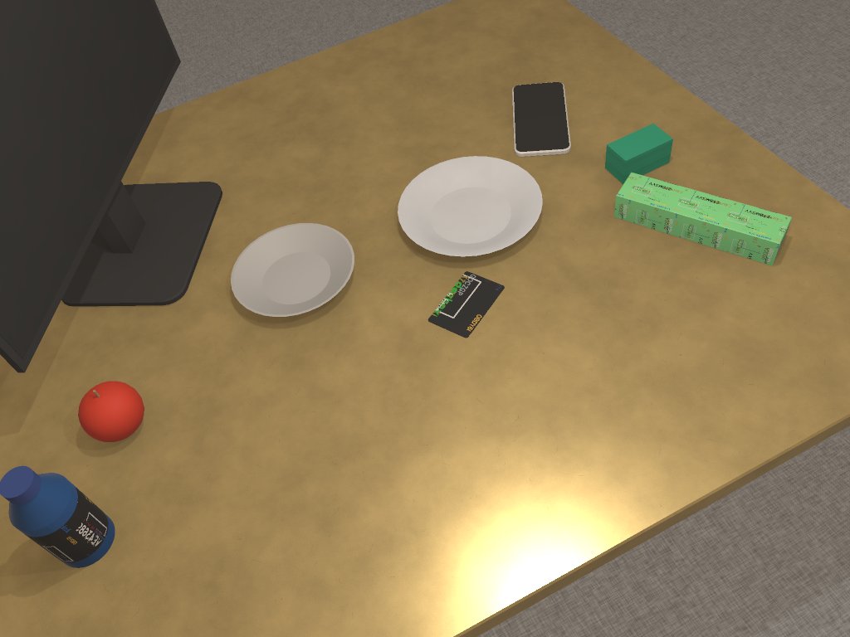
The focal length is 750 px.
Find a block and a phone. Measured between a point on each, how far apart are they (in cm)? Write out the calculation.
Block: at (638, 153), depth ~ 92.9 cm
Phone: at (540, 119), depth ~ 104.5 cm
Offset across the image ~ 12.6 cm
Depth offset = 104.5 - 92.9 = 11.6 cm
Distance = sqrt(offset across the image**2 + depth offset**2) = sqrt(12.6**2 + 11.6**2) = 17.1 cm
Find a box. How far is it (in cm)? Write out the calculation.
Position in the image: (702, 218)
Opposite edges: (618, 192), (783, 241)
Apparent size = sqrt((783 - 618)**2 + (241 - 192)**2) = 172 px
Actual size ~ 18.9 cm
Depth = focal length * actual size / apparent size = 750 * 18.9 / 172 = 82.4 cm
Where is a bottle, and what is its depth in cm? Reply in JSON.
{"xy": [57, 516], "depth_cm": 65.8}
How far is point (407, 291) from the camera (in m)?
0.890
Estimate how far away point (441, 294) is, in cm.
88.0
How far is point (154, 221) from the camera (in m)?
1.011
